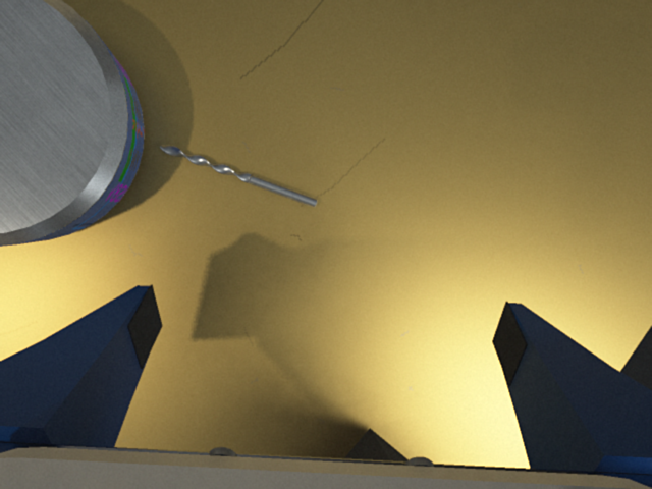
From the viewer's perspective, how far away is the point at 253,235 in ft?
0.611

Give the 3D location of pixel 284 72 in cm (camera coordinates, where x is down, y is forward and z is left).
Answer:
(-7.1, 18.4, 1.7)

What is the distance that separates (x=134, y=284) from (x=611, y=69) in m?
0.241

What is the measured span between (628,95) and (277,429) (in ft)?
0.757

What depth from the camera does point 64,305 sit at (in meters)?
0.174

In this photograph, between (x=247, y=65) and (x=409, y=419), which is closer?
(x=247, y=65)

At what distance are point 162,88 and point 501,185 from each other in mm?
154

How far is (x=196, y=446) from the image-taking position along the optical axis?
7.38 inches

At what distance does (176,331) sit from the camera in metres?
0.183

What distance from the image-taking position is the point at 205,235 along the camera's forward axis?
18.2cm

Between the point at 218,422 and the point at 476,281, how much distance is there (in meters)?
0.132

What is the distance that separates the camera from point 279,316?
0.191 metres

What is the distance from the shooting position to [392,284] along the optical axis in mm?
200

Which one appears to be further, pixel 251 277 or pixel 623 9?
pixel 623 9

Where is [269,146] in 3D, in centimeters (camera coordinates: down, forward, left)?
(-4.1, 18.5, 2.4)

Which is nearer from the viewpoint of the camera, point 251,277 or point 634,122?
point 251,277

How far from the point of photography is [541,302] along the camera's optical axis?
216mm
